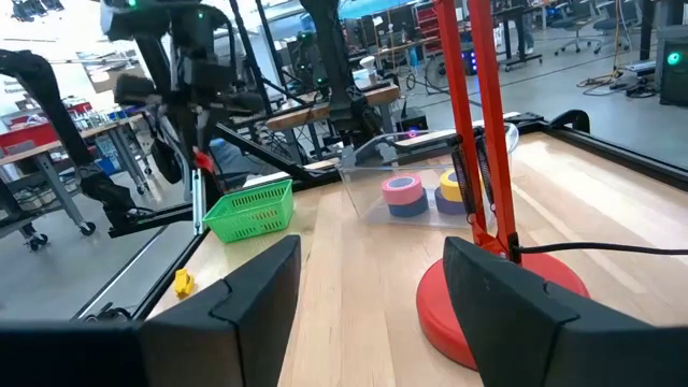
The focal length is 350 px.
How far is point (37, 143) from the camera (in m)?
3.42
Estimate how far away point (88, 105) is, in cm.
419.0
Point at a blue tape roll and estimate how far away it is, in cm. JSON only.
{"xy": [410, 210], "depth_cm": 49.7}
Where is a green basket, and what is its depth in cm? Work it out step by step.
Location: (252, 213)
Endpoints: (205, 223), (293, 202)
Apparent span = √((293 - 205)² + (223 - 202)²) = 90 px
Actual span ≈ 15.6 cm
Distance from the camera = focal length · actual span / apparent span = 350 · 15.6 / 90 = 60.7 cm
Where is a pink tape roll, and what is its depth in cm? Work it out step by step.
Location: (402, 187)
Endpoints: (383, 192), (421, 187)
Apparent span = √((421 - 383)² + (192 - 187)²) = 38 px
Actual span ≈ 5.4 cm
Distance from the camera = focal length · actual span / apparent span = 350 · 5.4 / 38 = 49.7 cm
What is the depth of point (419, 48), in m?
4.23
